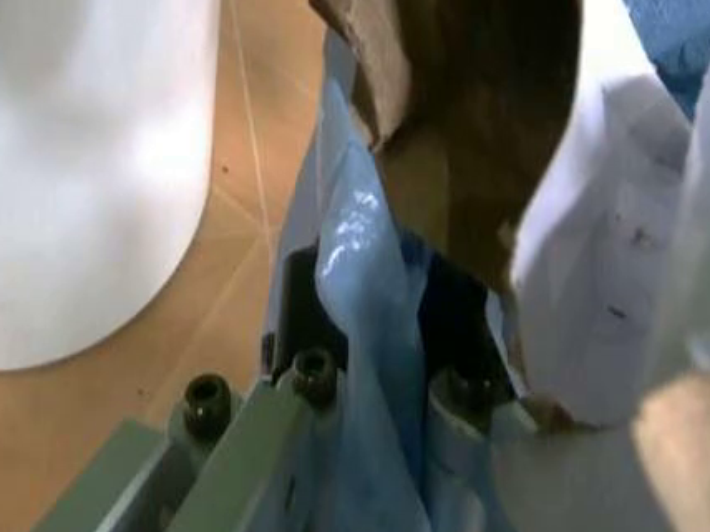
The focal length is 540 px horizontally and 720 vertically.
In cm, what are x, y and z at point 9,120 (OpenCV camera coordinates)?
(-17.2, -5.4, 24.9)

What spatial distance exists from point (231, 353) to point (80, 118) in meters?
0.244

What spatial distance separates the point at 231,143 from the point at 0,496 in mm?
321

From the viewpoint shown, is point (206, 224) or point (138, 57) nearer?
point (138, 57)

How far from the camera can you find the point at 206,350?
483 millimetres

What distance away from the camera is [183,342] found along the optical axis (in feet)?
1.574

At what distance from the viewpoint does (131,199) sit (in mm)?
359

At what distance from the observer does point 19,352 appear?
1.330 ft

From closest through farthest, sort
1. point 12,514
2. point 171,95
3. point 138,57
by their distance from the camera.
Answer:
point 138,57, point 171,95, point 12,514

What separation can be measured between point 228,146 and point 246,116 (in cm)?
3.8

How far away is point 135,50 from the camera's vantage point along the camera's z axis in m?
0.276

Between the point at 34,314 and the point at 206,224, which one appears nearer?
the point at 34,314

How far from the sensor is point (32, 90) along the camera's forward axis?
245 millimetres

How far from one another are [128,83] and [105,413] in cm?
24.5

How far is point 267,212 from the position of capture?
0.547 metres

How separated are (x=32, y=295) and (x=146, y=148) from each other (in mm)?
119

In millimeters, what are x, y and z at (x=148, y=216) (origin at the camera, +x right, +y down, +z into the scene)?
(-156, -28, 389)

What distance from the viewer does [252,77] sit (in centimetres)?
60.3

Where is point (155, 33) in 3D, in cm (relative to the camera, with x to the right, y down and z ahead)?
(-11.1, -9.6, 28.3)

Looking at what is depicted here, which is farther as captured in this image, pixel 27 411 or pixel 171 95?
pixel 27 411

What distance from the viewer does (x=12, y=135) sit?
0.256m

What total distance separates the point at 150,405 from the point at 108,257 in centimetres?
11.9

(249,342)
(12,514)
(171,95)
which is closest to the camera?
(171,95)
